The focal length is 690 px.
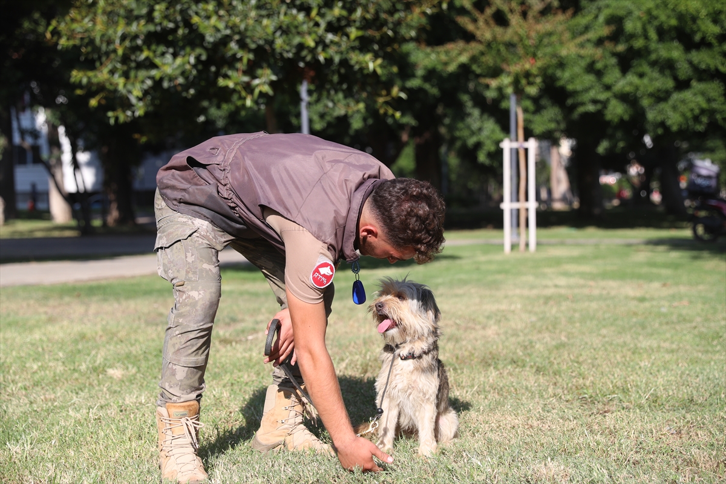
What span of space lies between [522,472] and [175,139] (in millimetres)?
27017

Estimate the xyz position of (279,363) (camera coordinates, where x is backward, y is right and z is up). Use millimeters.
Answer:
(-3707, -449, -649)

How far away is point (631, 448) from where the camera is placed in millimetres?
3695

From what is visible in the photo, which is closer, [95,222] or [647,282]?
[647,282]

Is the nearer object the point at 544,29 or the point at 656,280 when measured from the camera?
the point at 656,280

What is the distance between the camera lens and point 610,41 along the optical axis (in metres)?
21.5

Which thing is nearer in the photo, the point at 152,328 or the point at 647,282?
the point at 152,328

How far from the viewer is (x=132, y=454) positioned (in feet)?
12.1

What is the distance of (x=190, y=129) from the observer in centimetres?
1276

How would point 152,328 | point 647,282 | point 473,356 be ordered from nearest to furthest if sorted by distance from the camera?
point 473,356
point 152,328
point 647,282

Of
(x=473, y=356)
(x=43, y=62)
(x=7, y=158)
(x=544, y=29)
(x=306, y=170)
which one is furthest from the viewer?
(x=7, y=158)

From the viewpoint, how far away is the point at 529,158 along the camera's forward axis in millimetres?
15297

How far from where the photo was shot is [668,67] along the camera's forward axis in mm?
19797

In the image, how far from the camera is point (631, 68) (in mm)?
20734

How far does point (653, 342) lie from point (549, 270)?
19.0 ft

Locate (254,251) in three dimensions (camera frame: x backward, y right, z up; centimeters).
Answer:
(-370, -58, -5)

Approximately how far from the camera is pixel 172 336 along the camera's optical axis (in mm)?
3238

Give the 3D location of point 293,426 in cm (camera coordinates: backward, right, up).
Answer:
(-388, -39, -103)

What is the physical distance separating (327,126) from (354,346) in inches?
699

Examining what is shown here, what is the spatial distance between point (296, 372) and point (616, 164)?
4940 centimetres

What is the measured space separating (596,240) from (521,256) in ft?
17.3

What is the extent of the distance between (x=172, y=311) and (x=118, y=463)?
3.11 ft

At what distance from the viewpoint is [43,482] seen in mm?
3336
